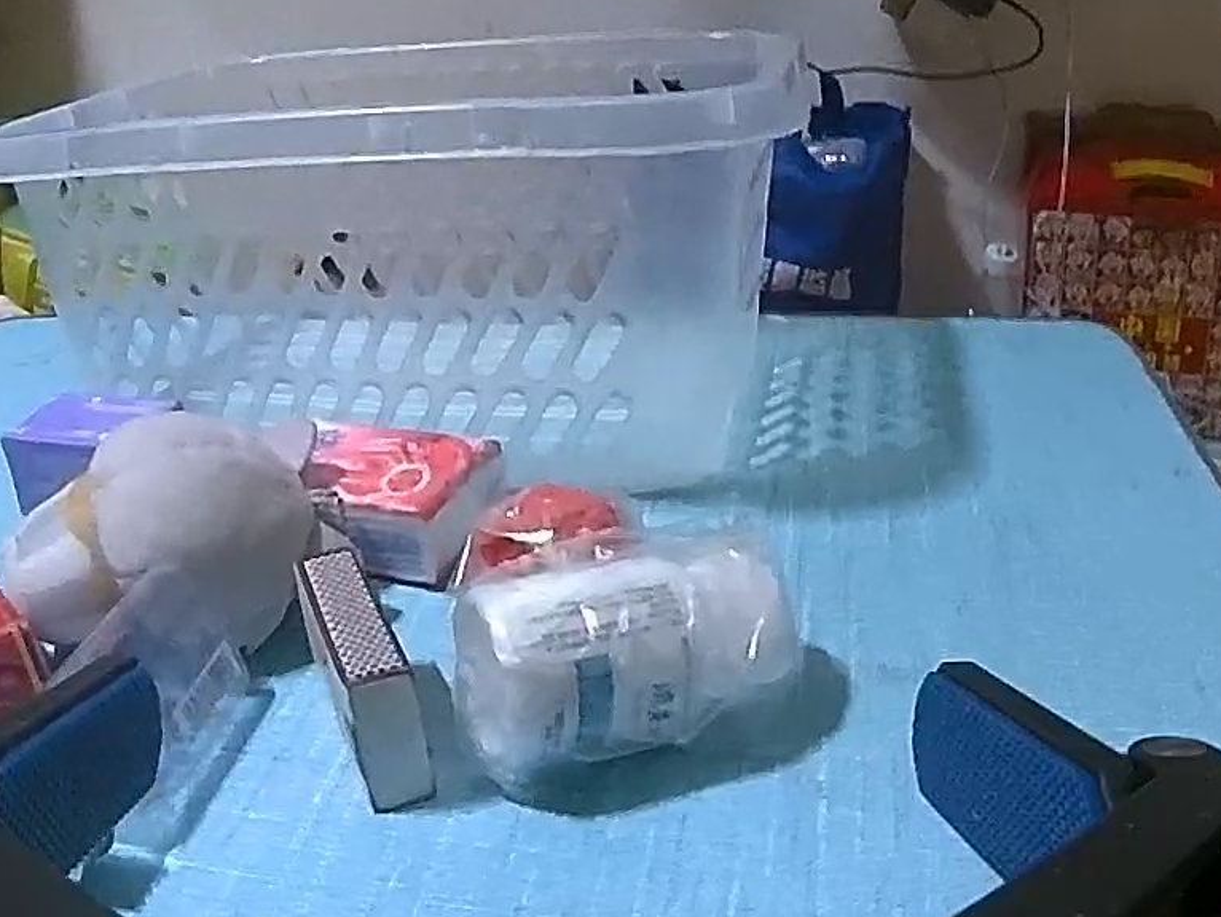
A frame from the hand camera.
<question>In the camera's view, should the gripper head right or left to get from the Kent pack to the wrapped roll?
Options: left | right</question>
<answer>right</answer>
<question>If the image were mirrored left-to-right, which side would the Kent pack be on relative to the wrapped roll, left or right?
Options: left | right</question>
<answer>right</answer>
